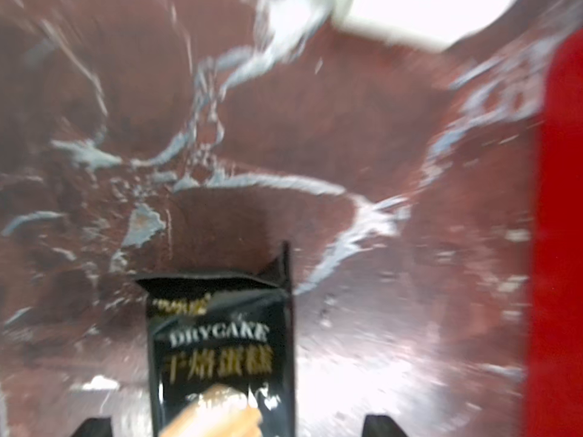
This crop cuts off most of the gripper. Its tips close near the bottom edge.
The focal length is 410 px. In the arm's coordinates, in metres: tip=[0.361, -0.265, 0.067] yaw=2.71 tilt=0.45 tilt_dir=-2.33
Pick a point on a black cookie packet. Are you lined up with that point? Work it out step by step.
Black cookie packet: pixel (219, 316)
Where the gripper would land: (225, 389)
Error right in the image: about -0.002 m
Error up in the image: about 0.020 m
Image right, in the arm's axes = (cos(yaw), sin(yaw)) = (cos(2.71), sin(2.71)) = (-0.908, 0.418)
Image up, in the arm's axes = (-sin(yaw), cos(yaw)) = (-0.418, -0.908)
Move = error right * image right + error up * image up = -0.002 * (-0.908, 0.418) + 0.020 * (-0.418, -0.908) = (-0.007, -0.019) m
Goal = tip + move = (0.361, -0.265) + (-0.007, -0.019) = (0.354, -0.284) m
Distance to move = sqrt((-0.007)^2 + (-0.019)^2) = 0.02025 m
Lined up (within 0.02 m)? 0.02025 >= 0.02, so no
